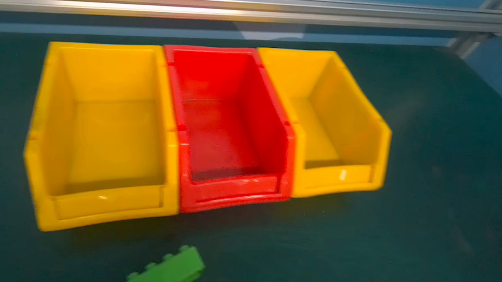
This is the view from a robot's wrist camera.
1. Which half of a mirrored copy of this photo contains the yellow bin at (102, 139), right or left?
right
2. The yellow bin at (102, 139) gets reached by a sideways scan starting at the image centre if the scan goes which way, left or right?
left
